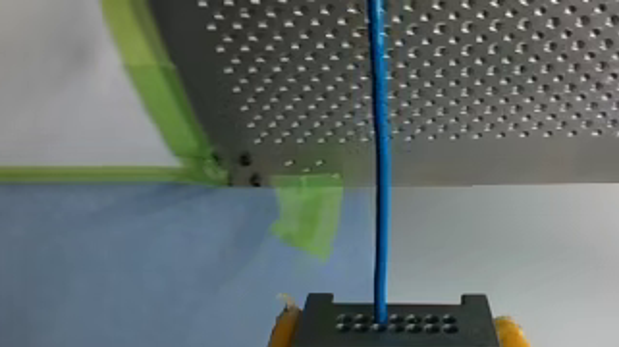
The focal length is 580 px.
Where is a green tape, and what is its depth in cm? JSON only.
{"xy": [309, 193], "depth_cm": 59.7}
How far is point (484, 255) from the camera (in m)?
0.802
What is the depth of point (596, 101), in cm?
47.2
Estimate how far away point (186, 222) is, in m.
0.702
